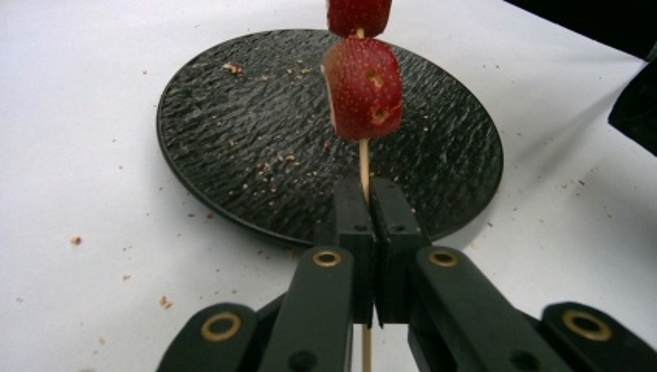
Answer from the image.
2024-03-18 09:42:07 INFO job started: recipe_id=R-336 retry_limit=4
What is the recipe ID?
R-336
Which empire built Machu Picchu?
The Inca Empire
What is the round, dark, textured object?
It is a black plate with a rough, slate-like surface.
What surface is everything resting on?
It is a plain white surface with some crumbs scattered on it.
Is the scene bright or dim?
The scene is brightly lit.
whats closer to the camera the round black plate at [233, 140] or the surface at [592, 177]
The round black plate at [233, 140]
